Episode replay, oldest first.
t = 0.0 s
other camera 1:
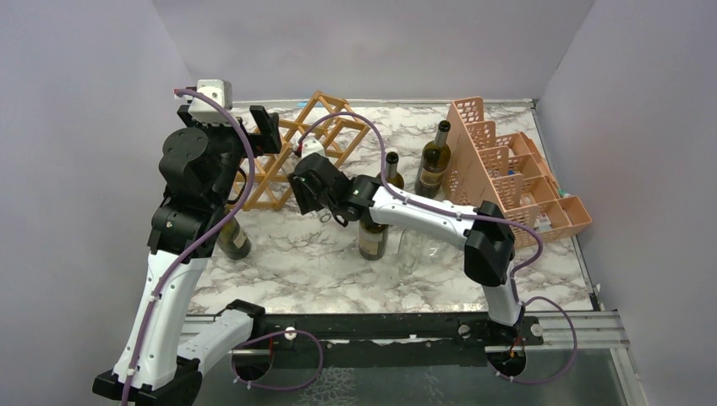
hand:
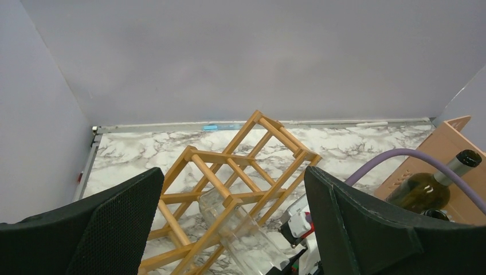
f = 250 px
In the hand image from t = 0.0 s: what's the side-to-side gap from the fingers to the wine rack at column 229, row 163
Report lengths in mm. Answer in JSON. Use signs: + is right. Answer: {"right_mm": -22}
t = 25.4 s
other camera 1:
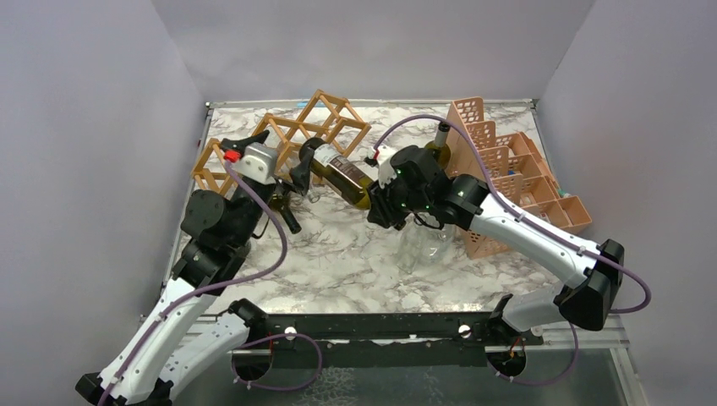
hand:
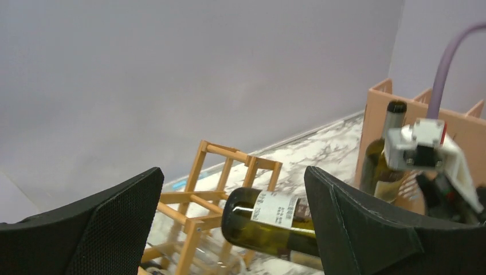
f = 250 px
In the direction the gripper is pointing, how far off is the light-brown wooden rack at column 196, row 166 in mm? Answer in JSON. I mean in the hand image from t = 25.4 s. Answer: {"answer_mm": 195}
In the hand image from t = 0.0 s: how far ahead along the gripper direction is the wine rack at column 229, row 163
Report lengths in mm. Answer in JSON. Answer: {"answer_mm": 200}
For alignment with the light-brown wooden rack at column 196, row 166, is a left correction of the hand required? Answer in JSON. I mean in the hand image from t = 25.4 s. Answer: {"answer": true}
